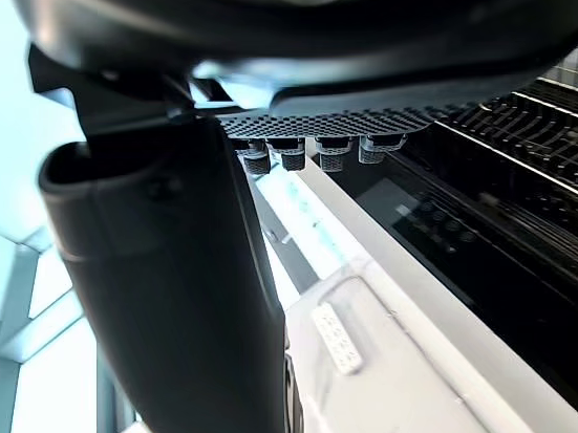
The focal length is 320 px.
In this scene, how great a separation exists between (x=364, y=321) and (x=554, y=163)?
0.66 meters

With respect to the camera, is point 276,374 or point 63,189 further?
point 276,374

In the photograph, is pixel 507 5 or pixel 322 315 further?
pixel 322 315

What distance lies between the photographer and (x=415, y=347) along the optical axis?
0.82 metres

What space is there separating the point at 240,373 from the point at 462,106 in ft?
0.22

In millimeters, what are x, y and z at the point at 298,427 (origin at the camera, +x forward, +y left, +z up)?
(83, -2, -56)

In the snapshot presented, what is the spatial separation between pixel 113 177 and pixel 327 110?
1.62 inches

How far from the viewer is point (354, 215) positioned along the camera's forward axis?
466mm

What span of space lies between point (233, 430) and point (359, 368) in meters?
0.89

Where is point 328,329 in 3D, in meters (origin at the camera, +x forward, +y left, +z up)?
(0.955, -0.120, -0.346)

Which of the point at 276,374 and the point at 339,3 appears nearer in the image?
the point at 339,3

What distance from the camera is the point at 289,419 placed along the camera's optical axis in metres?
0.07

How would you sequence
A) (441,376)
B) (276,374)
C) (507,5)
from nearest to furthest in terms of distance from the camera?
(507,5)
(276,374)
(441,376)

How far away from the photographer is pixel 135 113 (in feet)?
0.17

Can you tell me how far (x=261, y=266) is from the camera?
64mm

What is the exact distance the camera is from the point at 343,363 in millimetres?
868

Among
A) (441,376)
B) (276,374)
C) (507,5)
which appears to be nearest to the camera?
(507,5)

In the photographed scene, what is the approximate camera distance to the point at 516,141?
1.564 feet

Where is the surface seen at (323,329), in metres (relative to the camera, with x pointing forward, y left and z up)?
(0.963, -0.105, -0.348)

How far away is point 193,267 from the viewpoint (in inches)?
2.05

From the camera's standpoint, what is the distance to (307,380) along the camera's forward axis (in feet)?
3.00

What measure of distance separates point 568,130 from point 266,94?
56.2 centimetres

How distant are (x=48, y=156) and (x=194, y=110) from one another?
0.075ft
